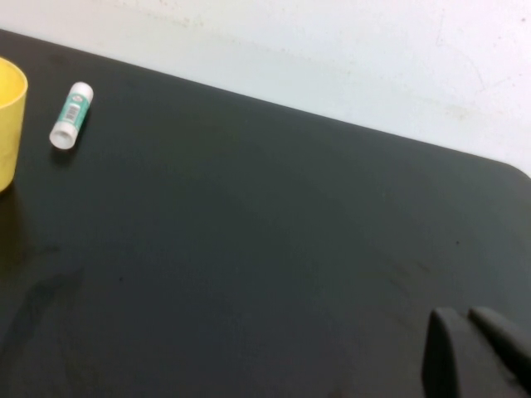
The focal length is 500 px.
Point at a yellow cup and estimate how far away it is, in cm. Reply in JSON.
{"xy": [13, 82], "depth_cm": 36.8}
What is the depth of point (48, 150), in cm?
43.3
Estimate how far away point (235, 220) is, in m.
0.440
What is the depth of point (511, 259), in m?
0.525
